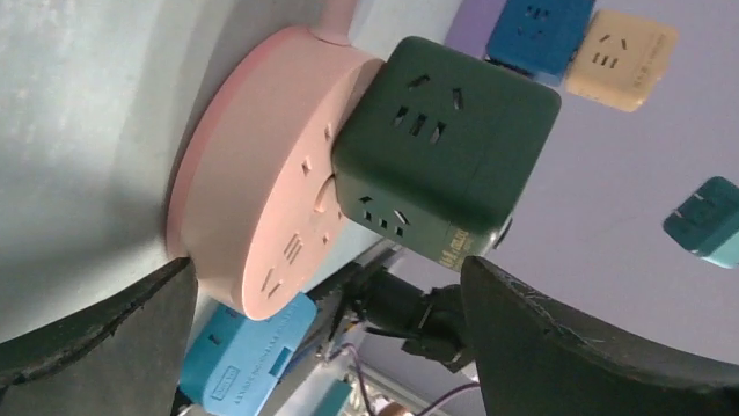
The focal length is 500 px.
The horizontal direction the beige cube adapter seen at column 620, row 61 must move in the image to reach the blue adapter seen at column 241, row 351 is left.
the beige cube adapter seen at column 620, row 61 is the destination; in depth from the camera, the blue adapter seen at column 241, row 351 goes farther
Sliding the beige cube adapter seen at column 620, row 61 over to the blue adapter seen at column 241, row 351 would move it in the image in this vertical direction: down.
